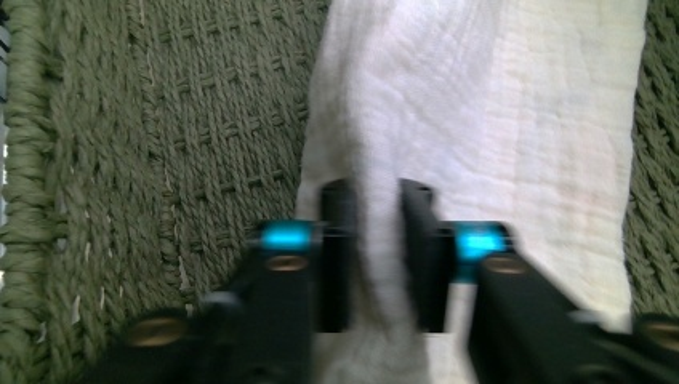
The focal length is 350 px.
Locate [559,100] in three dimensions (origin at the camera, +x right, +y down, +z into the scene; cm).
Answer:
(8.7, -3.7, 13.6)

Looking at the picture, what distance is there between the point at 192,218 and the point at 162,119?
4.4 cm

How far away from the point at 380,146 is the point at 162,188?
0.089 metres

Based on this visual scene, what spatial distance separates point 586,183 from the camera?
13.7 centimetres

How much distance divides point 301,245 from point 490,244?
0.041 m

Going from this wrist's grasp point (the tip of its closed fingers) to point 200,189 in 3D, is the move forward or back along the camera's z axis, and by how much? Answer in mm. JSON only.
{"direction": "forward", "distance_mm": 23}

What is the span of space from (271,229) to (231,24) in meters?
0.116

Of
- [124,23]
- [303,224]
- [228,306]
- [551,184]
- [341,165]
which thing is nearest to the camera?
[228,306]

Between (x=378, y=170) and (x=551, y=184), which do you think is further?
(x=551, y=184)

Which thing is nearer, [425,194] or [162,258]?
[425,194]

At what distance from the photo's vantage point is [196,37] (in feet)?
0.497

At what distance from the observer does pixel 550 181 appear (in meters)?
0.125

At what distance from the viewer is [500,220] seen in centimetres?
11.5

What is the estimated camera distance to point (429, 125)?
0.118m

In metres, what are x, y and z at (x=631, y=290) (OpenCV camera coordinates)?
(0.111, 0.038, 0.132)

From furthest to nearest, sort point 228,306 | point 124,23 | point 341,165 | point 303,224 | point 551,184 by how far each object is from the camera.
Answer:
1. point 124,23
2. point 551,184
3. point 341,165
4. point 303,224
5. point 228,306

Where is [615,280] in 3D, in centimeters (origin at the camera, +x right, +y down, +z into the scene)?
(10.4, 3.3, 13.0)

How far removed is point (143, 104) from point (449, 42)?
124 millimetres

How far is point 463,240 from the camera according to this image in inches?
2.99

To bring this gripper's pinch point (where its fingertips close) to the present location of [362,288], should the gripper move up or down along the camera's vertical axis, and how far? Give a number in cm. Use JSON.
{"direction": "down", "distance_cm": 1.7}

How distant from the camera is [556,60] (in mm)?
141

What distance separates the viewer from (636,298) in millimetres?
131

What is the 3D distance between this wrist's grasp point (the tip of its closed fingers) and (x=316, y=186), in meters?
0.020

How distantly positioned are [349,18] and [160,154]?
9.0cm

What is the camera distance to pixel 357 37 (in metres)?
0.116

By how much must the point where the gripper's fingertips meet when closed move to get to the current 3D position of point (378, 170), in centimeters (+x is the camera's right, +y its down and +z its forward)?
(0.1, -1.3, -1.8)

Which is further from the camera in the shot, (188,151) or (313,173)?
(188,151)
